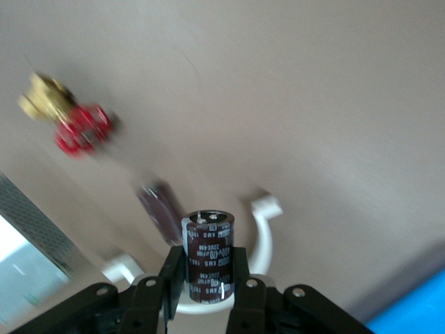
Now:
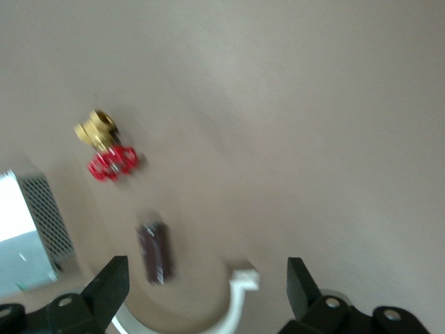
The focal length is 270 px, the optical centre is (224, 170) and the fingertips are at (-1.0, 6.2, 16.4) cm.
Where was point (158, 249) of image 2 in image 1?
[166, 207]
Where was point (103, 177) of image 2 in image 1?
[77, 151]
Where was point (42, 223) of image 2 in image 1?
[26, 229]
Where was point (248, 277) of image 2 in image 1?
[267, 204]
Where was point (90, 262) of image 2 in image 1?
[95, 249]
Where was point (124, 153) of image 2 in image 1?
[90, 116]
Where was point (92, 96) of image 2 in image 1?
[23, 58]
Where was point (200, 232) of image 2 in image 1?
[204, 176]
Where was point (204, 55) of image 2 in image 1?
out of view
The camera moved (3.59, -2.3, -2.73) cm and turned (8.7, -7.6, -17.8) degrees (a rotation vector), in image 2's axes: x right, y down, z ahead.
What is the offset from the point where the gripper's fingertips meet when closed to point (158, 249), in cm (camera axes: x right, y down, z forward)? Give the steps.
In image 1: (166, 207)
Lens distortion: small
Corrected for the turn = (166, 207) rotated by (-8.7, 7.6, 17.8) degrees = (186, 234)
Shift in x = 186 − 158 = 28 px
Pixels from centre = 186 − 224 = -38 px
Depth = (focal length × move right − pixels from centre × move ahead) / shift = (270 × 3.59 − (-38) × (-2.73)) / 28 = (969.3 − 103.74) / 28 = 865.56 / 28 = 30.9 cm
Right of the camera = (x − centre x) × depth / focal length = (158 − 224) × 30.9 / 270 = -7.6 cm
Down from the camera = (y − centre y) × depth / focal length = (249 − 170) × 30.9 / 270 = 9.0 cm
Offset = (right, down, depth) − fingertips = (-7.6, 9.0, 30.9) − (-1.0, 6.2, 16.4) = (-6.6, 2.8, 14.5) cm
Would the fingertips close on that exact spot? no
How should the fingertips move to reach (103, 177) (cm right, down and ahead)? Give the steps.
In image 1: (77, 151)
Lens distortion: small
Corrected for the turn = (77, 151) rotated by (-8.7, 7.6, 17.8) degrees = (127, 156)
Shift in x = 127 − 103 = 24 px
Pixels from centre = 127 − 224 = -97 px
Depth = (focal length × move right − pixels from centre × move ahead) / shift = (270 × 3.59 − (-97) × (-2.73)) / 24 = (969.3 − 264.81) / 24 = 704.49 / 24 = 29.4 cm
Right of the camera = (x − centre x) × depth / focal length = (103 − 224) × 29.4 / 270 = -13.2 cm
Down from the camera = (y − centre y) × depth / focal length = (177 − 170) × 29.4 / 270 = 0.8 cm
Offset = (right, down, depth) − fingertips = (-13.2, 0.8, 29.4) − (-1.0, 6.2, 16.4) = (-12.2, -5.4, 13.0) cm
Would the fingertips close on that exact spot? no
